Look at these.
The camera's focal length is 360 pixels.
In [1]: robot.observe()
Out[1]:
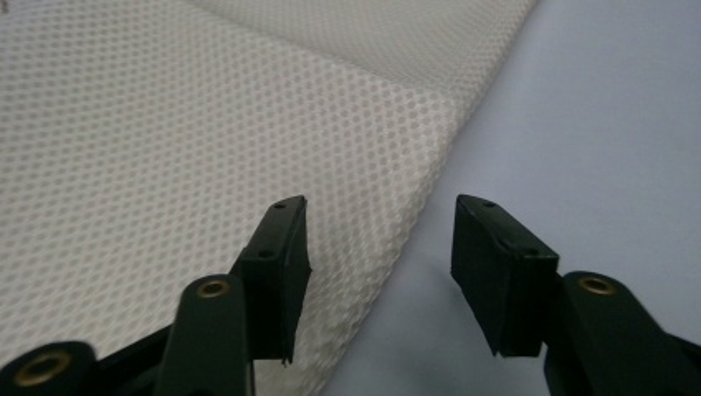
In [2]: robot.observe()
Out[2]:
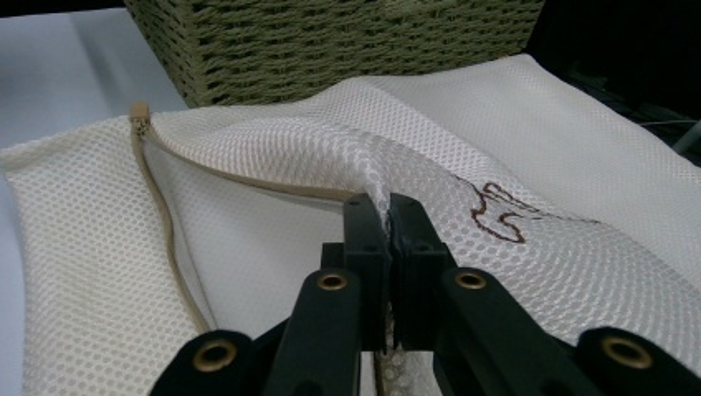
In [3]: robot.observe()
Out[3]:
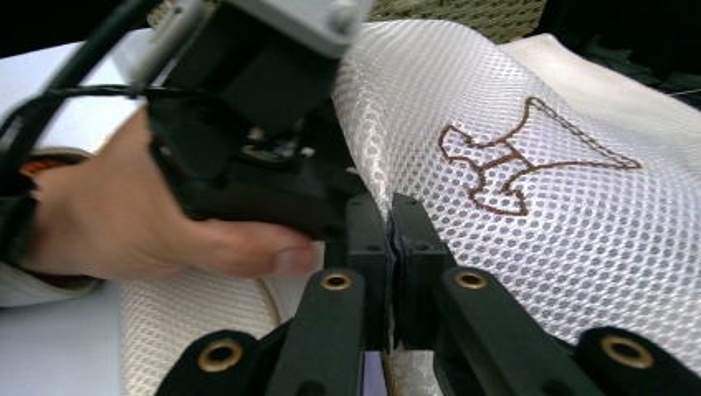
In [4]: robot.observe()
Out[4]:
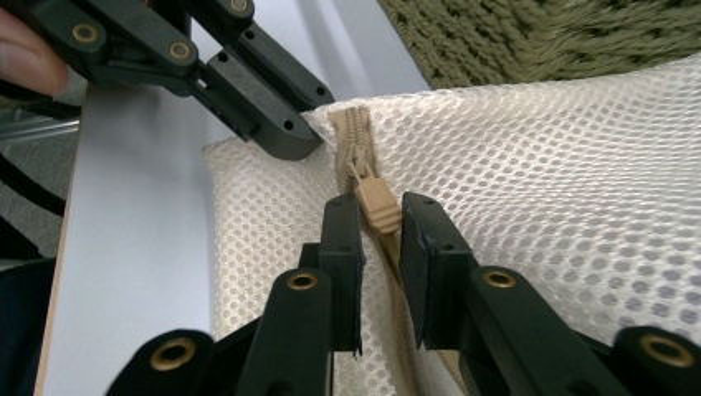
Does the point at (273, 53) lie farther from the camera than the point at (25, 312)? Nope
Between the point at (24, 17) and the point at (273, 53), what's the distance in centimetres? My estimate is 7.1cm.
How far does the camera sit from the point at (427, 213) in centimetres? Around 8.1cm.
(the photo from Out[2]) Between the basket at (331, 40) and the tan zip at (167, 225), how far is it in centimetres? About 17.9cm.
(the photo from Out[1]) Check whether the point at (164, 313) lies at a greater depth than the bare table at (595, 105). Nope
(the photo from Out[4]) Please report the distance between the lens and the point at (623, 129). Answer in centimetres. Somewhere near 10.4cm.
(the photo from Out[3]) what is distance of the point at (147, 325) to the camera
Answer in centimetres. Close to 18.6cm.
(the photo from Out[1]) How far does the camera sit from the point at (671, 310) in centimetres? Roughly 12.3cm.
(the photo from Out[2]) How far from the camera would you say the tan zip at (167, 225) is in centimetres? About 21.1cm from the camera.
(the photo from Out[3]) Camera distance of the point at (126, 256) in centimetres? Depth: 14.1cm.
